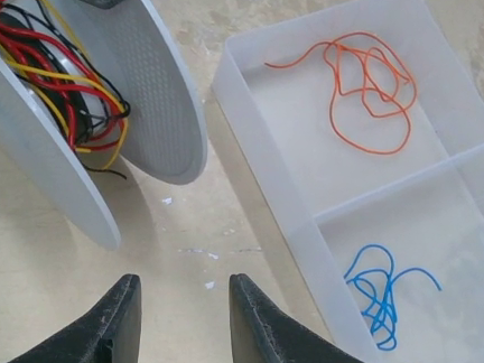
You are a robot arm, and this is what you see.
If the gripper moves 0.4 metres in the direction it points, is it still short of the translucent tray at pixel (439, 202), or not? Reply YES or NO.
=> NO.
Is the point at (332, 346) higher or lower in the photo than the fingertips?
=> Lower.
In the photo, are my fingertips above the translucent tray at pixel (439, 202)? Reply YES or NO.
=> NO.
